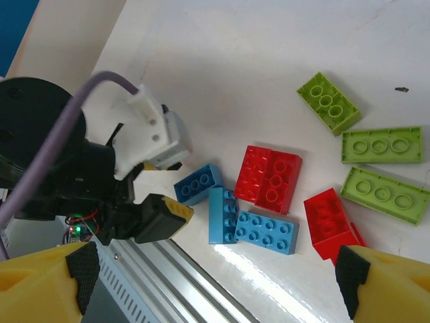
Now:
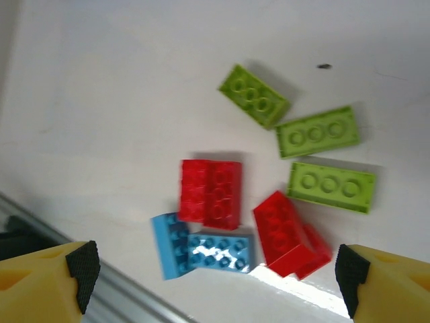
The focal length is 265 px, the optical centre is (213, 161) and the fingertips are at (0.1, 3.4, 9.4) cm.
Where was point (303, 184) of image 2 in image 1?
[357, 188]
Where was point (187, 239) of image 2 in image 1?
[237, 214]
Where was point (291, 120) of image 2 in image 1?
[359, 130]
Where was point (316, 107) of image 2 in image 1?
[386, 123]
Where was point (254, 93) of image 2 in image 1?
[329, 100]
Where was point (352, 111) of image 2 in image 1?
[421, 132]
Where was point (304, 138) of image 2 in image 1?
[367, 148]
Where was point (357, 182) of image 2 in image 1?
[411, 196]
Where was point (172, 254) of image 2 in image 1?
[221, 223]
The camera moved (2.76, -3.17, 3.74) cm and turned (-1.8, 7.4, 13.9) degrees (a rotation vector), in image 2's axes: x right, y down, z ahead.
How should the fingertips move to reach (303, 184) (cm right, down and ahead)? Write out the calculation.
Match in image 1: (357, 188)
Lens distortion: small
Without the rotation = (357, 188) rotated by (1.8, -7.4, -13.9) degrees = (317, 149)
Shift in y = 149 - 184 = -35 px
Pixels from centre = 149 - 161 = -12 px
Depth = (focal length × move down - pixels from centre × move ahead) / shift = (265 × (-3.17) - (-12) × 3.74) / (-35) = (-840.05 - (-44.88)) / (-35) = -795.17 / (-35) = 22.7 cm
Right of the camera = (x - centre x) × depth / focal length = (303 - 213) × 22.7 / 265 = 7.7 cm
Down from the camera = (y - centre y) × depth / focal length = (184 - 161) × 22.7 / 265 = 2.0 cm
Offset = (right, down, depth) - fingertips = (7.7, 2.0, 22.7) - (0.1, 3.4, 9.4) = (7.6, -1.4, 13.3) cm
Between the fingers? no
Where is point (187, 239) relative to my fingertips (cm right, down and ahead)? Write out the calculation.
Match in image 1: (237, 214)
Lens distortion: small
Without the rotation = (237, 214) rotated by (1.8, -7.4, -13.9) degrees = (214, 202)
Shift in y = 202 - 239 = -37 px
Pixels from centre = 202 - 161 = 41 px
Depth = (focal length × move down - pixels from centre × move ahead) / shift = (265 × (-3.17) - 41 × 3.74) / (-37) = (-840.05 - 153.34) / (-37) = -993.39 / (-37) = 26.8 cm
Right of the camera = (x - centre x) × depth / focal length = (187 - 213) × 26.8 / 265 = -2.6 cm
Down from the camera = (y - centre y) × depth / focal length = (239 - 161) × 26.8 / 265 = 7.9 cm
Offset = (right, down, depth) - fingertips = (-2.6, 7.9, 26.8) - (0.1, 3.4, 9.4) = (-2.7, 4.5, 17.4) cm
Between the fingers? no
